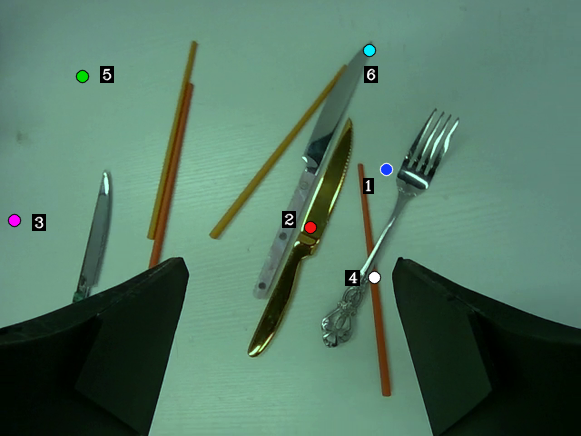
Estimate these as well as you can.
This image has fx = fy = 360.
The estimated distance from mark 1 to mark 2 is 0.08 m.
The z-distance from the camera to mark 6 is 0.29 m.
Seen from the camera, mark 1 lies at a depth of 0.29 m.
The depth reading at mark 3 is 0.36 m.
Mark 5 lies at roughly 0.35 m from the camera.
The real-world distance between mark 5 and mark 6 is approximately 0.28 m.
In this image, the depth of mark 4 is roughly 0.29 m.
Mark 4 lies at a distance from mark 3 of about 0.36 m.
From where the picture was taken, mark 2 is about 0.30 m away.
